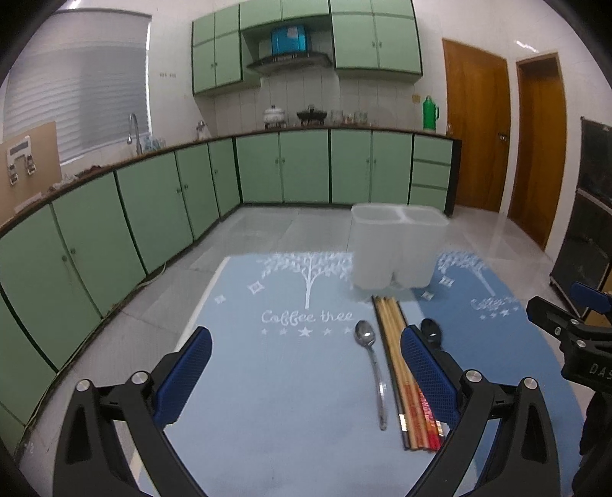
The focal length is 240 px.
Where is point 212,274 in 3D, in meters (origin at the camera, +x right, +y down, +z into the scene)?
(-0.568, 0.092, 1.340)

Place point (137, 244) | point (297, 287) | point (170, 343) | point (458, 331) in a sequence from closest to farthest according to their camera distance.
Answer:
point (458, 331), point (297, 287), point (170, 343), point (137, 244)

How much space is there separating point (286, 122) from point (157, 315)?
7.556 ft

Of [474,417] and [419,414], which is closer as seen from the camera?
[474,417]

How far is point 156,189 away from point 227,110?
178.5 centimetres

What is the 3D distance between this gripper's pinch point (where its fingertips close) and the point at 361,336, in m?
0.183

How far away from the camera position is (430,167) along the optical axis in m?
1.738

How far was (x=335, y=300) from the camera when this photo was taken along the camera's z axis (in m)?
0.359

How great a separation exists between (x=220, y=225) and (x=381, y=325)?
6.415 ft

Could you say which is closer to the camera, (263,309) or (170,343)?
(263,309)

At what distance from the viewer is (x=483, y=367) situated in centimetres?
21.8

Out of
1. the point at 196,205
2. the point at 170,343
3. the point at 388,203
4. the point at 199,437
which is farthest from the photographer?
the point at 388,203

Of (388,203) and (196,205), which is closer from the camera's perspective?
(196,205)

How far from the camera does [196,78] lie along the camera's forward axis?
1.783 metres

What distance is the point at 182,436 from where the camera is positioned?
0.561 ft

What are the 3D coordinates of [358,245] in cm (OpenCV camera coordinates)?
(7.9, -2.1, 34.3)

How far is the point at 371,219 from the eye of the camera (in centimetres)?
36.1

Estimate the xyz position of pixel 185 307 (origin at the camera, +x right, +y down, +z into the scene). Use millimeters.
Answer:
(-630, 253, 1092)

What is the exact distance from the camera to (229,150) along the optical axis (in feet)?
6.564

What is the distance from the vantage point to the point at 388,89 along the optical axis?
1863 millimetres

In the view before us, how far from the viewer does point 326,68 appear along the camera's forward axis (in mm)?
1880

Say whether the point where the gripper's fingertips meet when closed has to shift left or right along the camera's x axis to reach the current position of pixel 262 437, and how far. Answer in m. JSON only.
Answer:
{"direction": "left", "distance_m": 0.043}

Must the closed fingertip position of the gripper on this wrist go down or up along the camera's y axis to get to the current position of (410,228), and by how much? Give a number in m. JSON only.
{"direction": "up", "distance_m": 0.080}

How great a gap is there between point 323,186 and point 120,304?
189.5 cm

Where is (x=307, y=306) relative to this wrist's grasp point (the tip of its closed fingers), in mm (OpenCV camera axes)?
(2, 36, 220)

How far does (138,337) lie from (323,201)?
1.882m

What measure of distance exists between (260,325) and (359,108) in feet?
8.235
